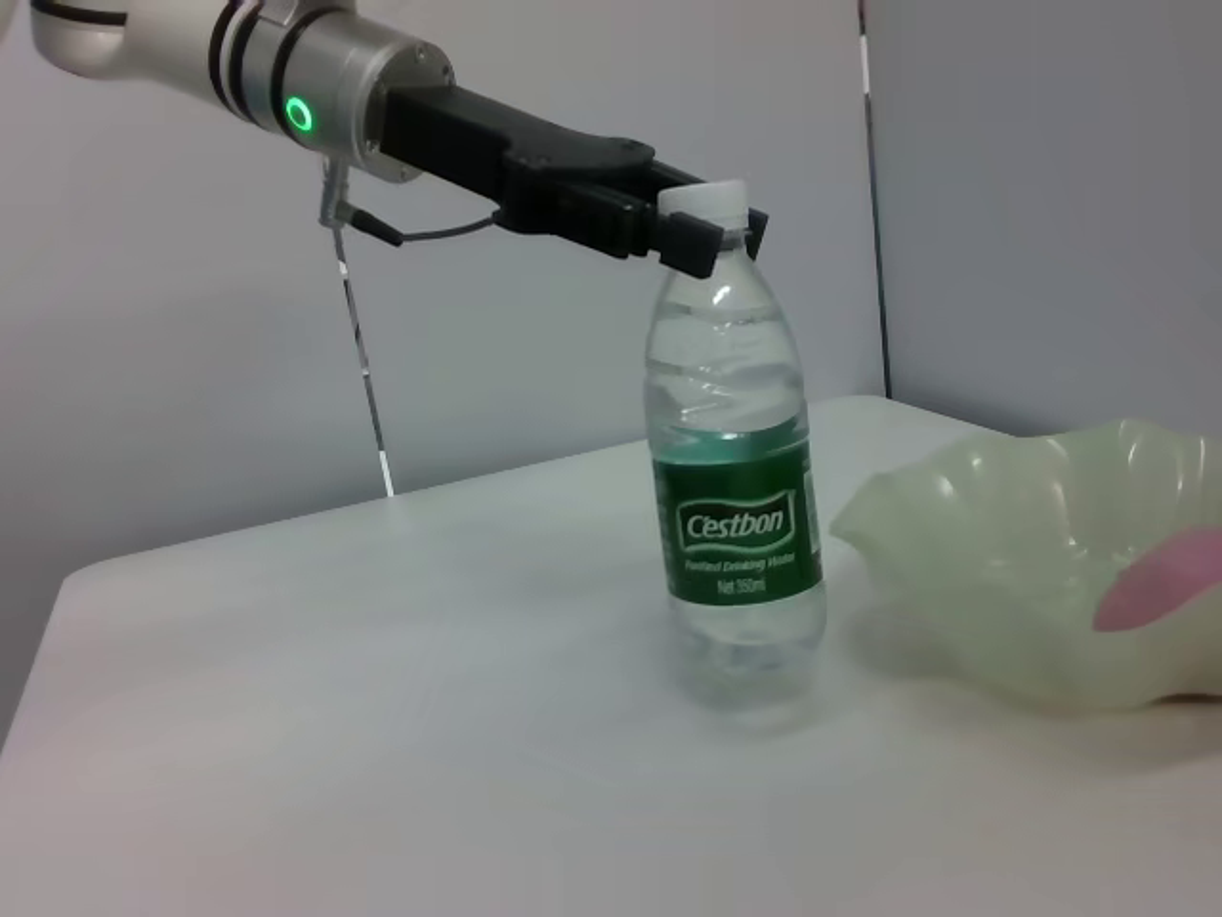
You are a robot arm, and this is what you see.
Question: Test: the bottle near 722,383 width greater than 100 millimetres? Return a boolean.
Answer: False

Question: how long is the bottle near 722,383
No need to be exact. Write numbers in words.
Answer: One hundred ninety-nine millimetres

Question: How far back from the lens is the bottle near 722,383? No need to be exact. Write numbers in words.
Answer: Four hundred thirteen millimetres

